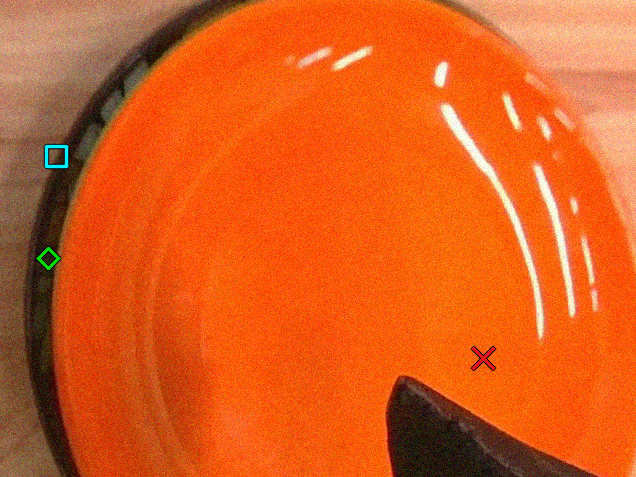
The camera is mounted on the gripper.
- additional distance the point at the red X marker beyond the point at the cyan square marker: 56 mm
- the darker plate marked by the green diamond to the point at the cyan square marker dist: 22 mm
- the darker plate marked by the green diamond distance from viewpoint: 166 mm
